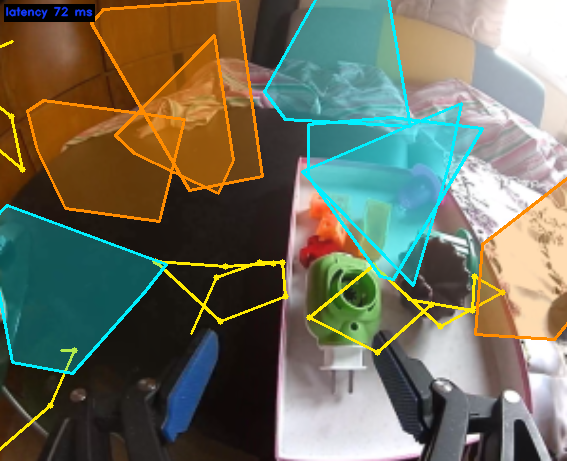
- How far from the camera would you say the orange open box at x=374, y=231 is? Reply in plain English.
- Its depth is about 22 centimetres.
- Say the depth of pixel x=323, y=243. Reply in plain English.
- Maybe 22 centimetres.
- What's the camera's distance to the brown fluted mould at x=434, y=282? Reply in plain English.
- That's 16 centimetres.
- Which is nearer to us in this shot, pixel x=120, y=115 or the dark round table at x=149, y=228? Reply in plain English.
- That would be the dark round table at x=149, y=228.
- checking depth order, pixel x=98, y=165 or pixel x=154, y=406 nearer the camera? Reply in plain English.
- I'd say pixel x=154, y=406.
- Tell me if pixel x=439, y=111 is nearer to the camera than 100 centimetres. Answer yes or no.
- Yes.
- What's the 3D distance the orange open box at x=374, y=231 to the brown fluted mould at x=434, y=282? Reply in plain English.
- It's about 8 centimetres.
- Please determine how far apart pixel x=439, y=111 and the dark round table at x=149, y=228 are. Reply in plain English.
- Roughly 77 centimetres.
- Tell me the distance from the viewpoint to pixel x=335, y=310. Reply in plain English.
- The depth is 14 centimetres.
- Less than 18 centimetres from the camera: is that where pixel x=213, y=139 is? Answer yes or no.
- No.
